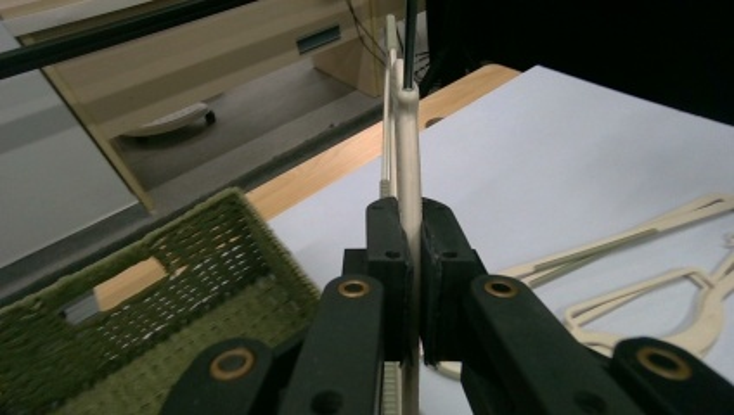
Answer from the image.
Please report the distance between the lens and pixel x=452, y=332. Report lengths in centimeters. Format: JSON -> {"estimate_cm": 8.2}
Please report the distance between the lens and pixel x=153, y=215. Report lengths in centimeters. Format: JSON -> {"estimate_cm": 142.3}
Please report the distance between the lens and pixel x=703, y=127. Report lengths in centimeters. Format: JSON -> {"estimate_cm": 53.3}
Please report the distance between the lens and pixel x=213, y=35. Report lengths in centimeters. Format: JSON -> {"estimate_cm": 129.0}
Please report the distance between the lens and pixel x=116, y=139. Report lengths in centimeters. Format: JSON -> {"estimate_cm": 181.6}
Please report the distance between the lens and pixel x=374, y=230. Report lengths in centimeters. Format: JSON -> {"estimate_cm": 9.0}
